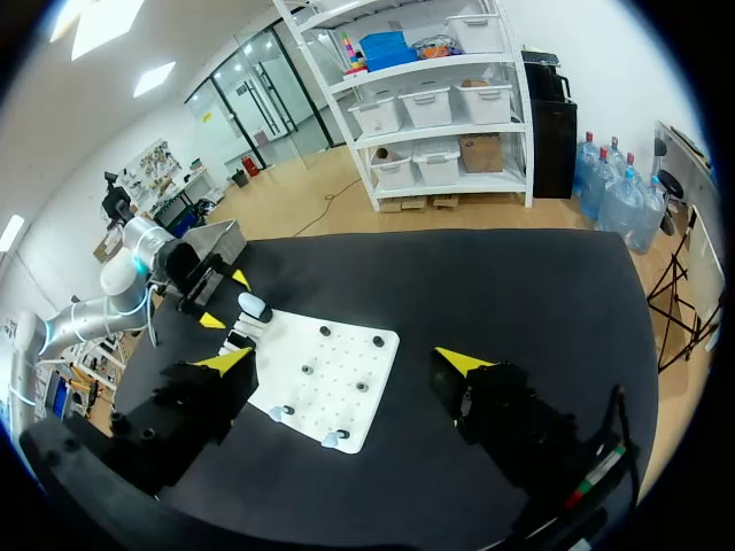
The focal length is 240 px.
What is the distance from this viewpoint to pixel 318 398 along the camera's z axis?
265 millimetres

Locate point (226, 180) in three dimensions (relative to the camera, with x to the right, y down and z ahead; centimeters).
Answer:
(-267.8, -185.6, 443.0)

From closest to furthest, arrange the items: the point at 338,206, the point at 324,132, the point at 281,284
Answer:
the point at 281,284 → the point at 338,206 → the point at 324,132

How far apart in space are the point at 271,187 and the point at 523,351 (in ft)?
11.410

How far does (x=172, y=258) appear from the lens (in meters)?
0.322

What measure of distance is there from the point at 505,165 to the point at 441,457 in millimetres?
1837

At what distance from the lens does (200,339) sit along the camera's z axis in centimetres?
43.0

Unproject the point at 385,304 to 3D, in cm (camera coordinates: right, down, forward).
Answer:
(4.5, 5.1, 33.3)

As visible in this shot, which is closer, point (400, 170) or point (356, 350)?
point (356, 350)

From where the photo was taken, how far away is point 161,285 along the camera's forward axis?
14.42 inches

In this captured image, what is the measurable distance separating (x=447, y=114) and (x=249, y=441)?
5.077 feet

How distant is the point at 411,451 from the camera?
192 millimetres

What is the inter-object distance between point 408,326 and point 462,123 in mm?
1323

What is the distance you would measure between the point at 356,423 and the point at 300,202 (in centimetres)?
243.8

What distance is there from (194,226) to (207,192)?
1048mm

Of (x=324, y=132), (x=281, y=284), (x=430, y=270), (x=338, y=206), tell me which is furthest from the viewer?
(x=324, y=132)

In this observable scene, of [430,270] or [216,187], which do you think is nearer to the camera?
[430,270]

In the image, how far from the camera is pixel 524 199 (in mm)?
1335

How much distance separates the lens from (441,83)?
3.774 feet

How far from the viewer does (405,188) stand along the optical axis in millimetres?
1606

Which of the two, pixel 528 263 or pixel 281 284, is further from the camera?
pixel 281 284

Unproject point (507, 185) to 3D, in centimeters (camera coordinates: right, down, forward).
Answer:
(98.4, -52.9, 126.2)

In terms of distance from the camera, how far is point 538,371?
0.190 metres
